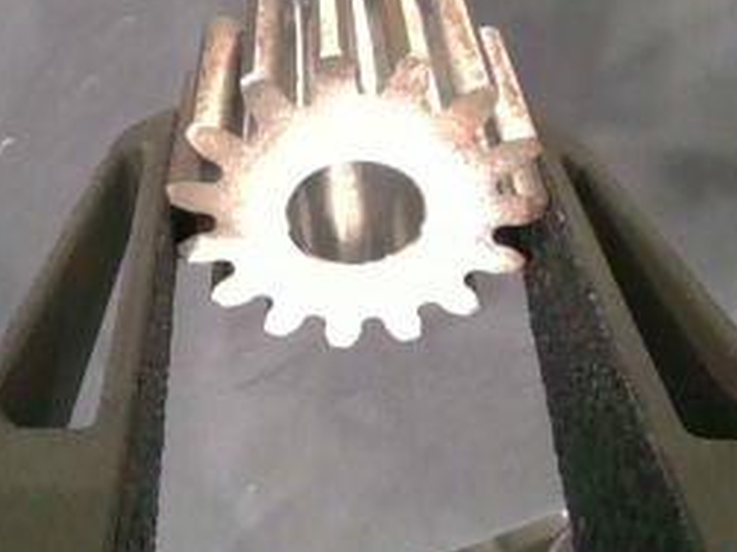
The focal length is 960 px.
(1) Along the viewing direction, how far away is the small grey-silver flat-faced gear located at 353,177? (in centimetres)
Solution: approximately 11.0 centimetres
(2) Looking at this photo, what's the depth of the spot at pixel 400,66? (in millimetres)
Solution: approximately 97 millimetres
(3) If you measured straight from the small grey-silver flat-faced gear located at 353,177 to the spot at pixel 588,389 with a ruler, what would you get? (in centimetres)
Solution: approximately 3.5 centimetres
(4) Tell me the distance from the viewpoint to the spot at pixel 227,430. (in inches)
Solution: approximately 9.5 inches
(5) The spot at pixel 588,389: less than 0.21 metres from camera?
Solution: yes
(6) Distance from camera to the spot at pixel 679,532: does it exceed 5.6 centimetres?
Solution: yes
